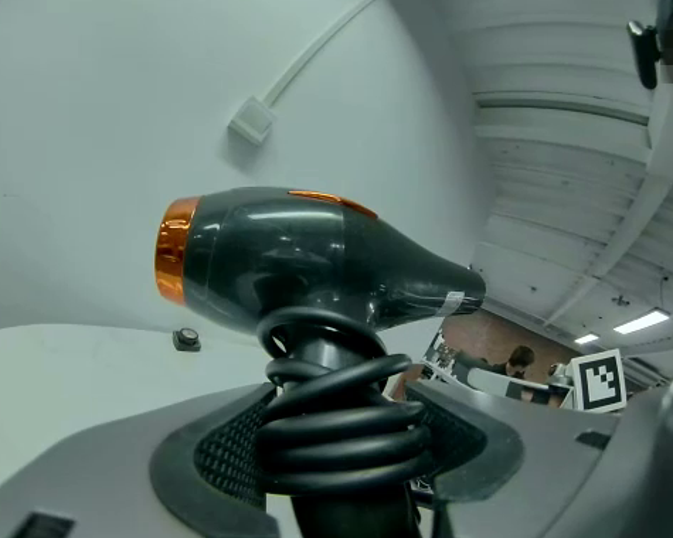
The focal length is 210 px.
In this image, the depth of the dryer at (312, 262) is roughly 104 millimeters.
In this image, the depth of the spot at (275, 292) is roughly 104 millimeters.
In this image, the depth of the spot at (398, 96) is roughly 715 millimeters.
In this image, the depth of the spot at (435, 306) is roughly 126 millimeters.
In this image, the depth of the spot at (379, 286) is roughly 113 millimeters.
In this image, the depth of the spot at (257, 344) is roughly 670 millimeters.
